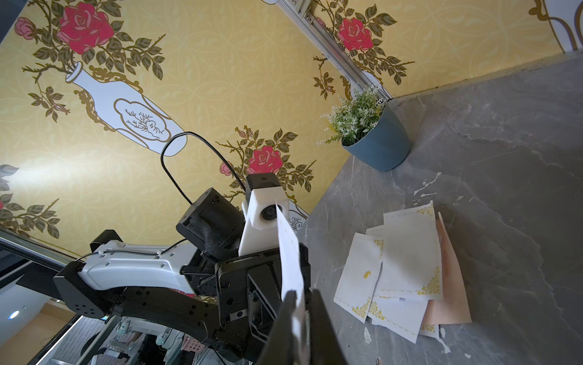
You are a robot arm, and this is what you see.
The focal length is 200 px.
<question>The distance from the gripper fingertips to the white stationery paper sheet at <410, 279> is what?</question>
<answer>11.3 in.</answer>
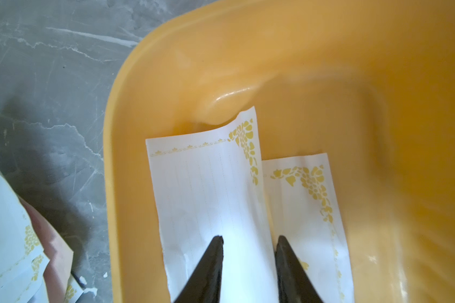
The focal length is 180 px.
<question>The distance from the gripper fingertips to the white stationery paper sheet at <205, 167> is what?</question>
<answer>2.3 in.</answer>
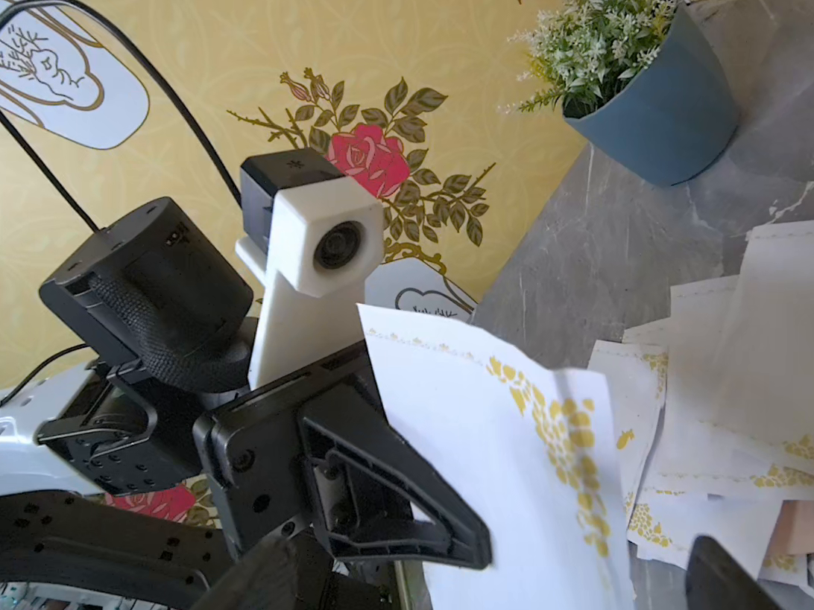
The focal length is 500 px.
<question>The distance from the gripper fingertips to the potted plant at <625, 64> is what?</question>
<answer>16.1 in.</answer>
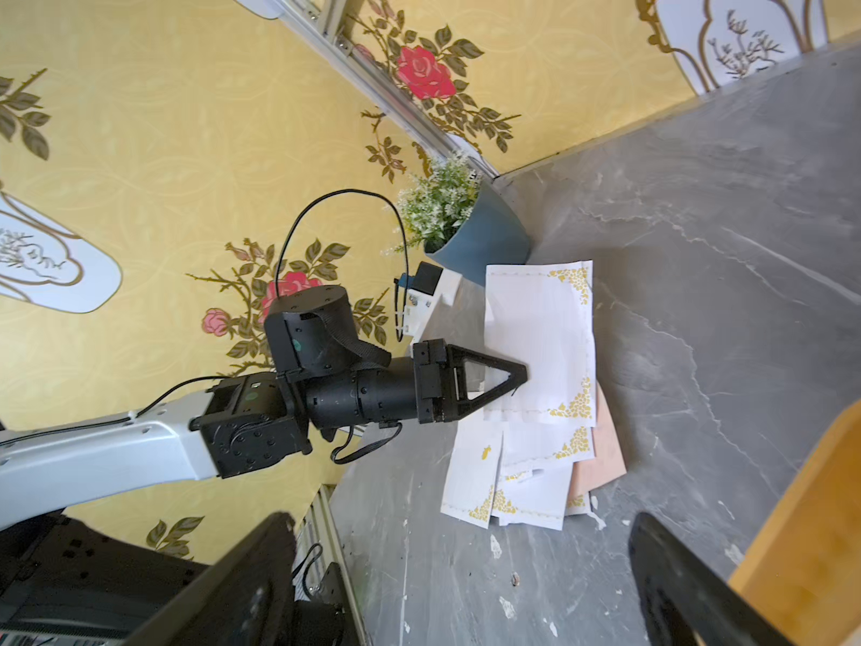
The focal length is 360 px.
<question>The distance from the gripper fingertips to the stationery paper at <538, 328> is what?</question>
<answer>9.4 in.</answer>
